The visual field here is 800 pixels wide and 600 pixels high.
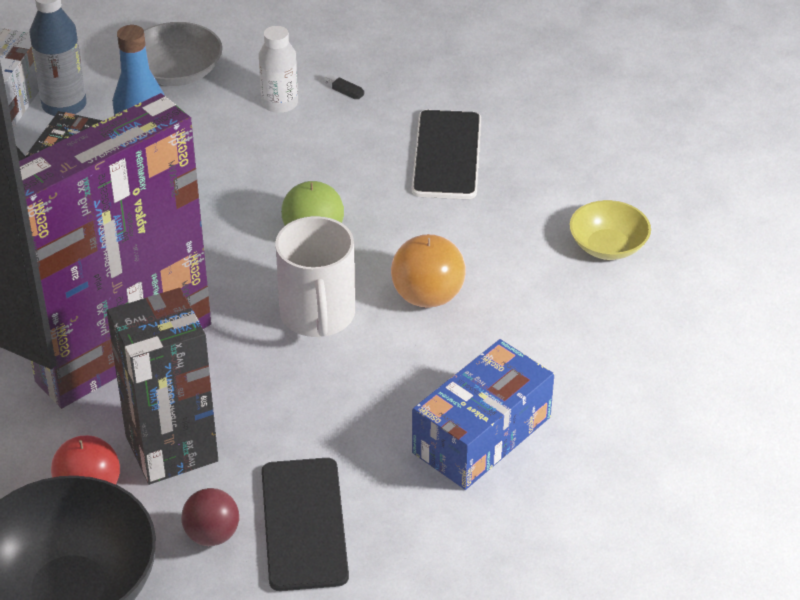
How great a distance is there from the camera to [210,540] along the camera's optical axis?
1.771 metres

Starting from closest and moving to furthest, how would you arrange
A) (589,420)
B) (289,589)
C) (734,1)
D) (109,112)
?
(289,589) < (589,420) < (109,112) < (734,1)

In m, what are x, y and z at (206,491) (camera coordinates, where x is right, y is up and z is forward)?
(-0.188, -0.186, 1.780)

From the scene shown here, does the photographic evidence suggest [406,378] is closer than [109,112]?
Yes

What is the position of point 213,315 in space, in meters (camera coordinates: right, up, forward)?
(-0.207, -0.017, 2.032)

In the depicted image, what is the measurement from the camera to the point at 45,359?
1793mm

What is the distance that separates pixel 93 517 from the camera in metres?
1.796

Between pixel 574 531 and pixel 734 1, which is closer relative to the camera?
pixel 574 531

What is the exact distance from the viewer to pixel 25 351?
1.802 m

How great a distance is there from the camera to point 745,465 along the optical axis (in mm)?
1877

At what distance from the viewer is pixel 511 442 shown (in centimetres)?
187.9

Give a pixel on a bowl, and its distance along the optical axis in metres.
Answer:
(181, 52), 2.374 metres

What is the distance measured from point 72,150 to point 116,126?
2.11 inches

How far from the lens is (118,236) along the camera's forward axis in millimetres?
1843

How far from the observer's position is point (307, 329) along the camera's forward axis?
78.81 inches

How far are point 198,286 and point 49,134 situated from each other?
0.271 m

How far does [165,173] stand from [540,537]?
522mm

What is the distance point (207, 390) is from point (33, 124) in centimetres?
62.3
